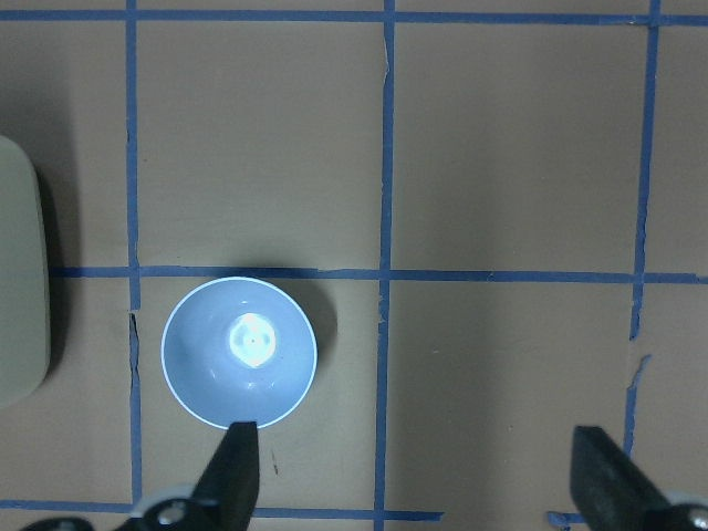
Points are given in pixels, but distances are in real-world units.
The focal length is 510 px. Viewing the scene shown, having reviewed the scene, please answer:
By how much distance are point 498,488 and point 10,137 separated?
0.581 meters

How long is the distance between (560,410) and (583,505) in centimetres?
39.1

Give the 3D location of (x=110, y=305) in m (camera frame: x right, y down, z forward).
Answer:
(-0.241, 0.037, 0.500)

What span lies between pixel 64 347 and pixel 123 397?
0.075 m

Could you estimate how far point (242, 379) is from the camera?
0.495 m

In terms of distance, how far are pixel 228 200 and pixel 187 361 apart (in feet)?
0.505

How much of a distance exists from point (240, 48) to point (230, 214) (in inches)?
6.06

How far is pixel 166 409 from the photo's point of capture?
509mm

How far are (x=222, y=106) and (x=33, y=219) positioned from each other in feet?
0.653

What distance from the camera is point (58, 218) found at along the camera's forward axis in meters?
0.494

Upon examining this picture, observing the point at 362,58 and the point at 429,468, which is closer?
the point at 362,58

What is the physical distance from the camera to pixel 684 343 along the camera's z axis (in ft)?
1.600

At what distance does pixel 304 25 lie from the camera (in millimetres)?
473

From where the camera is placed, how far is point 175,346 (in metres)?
0.455

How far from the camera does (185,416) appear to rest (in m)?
0.510

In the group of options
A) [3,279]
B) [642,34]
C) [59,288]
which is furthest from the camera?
[59,288]

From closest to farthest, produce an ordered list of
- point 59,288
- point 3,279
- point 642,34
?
point 3,279 < point 642,34 < point 59,288

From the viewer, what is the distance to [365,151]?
0.481 metres

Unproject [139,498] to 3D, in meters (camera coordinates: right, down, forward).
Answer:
(-0.219, 0.233, 0.516)

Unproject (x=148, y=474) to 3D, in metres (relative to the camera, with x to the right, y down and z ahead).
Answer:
(-0.209, 0.207, 0.514)

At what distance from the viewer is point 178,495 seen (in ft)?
1.746

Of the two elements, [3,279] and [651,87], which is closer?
[3,279]
